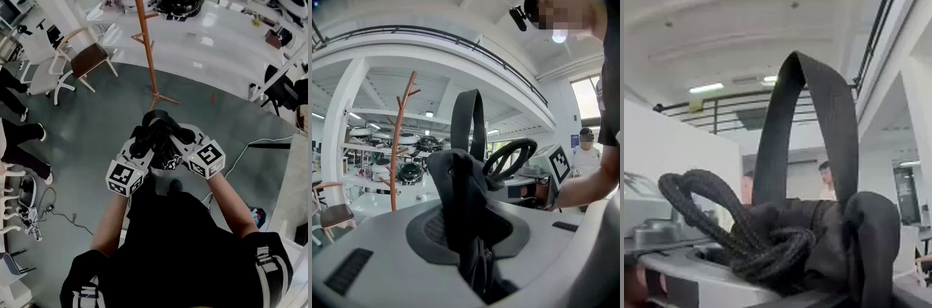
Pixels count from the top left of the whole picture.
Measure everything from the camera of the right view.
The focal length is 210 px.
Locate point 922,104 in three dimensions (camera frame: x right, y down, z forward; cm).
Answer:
(113.6, -44.9, 143.9)

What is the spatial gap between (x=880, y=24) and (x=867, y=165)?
288.4 cm

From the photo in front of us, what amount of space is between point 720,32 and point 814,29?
2392 mm

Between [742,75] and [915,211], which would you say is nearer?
[915,211]

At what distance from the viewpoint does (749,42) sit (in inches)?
229.99

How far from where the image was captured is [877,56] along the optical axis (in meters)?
2.156

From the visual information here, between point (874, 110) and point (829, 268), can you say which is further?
point (874, 110)

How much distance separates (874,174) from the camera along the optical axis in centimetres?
427.4

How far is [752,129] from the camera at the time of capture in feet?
15.101

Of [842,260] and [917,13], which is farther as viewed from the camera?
[917,13]

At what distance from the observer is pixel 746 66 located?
267.87 inches

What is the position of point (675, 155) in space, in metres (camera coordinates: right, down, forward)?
(-1.108, 0.006, 2.414)

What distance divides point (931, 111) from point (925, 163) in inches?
17.40

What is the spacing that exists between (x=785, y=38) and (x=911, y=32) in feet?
15.709

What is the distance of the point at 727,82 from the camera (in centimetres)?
722.6

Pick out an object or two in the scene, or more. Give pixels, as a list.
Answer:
- corded handle (719, 217)

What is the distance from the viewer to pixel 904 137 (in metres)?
4.078

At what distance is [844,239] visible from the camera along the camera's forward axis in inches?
3.61
